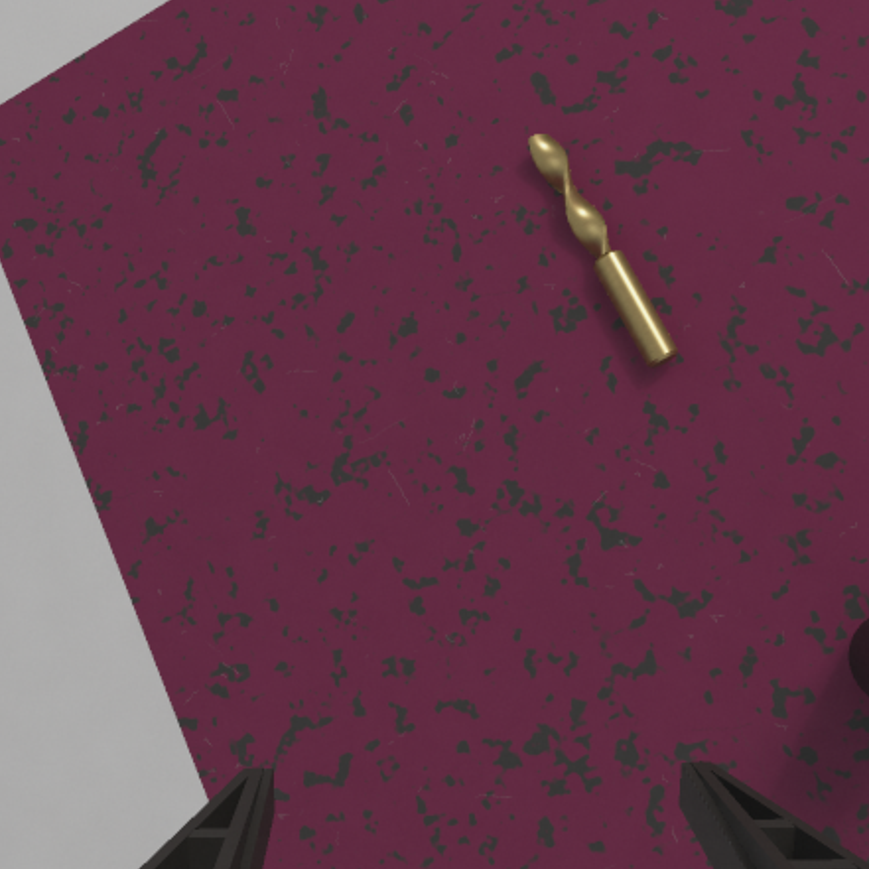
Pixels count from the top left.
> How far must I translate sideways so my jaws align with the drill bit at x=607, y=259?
6.4 centimetres right
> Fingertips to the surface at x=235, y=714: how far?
~22.6 centimetres
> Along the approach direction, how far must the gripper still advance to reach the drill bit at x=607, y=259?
~20.2 centimetres
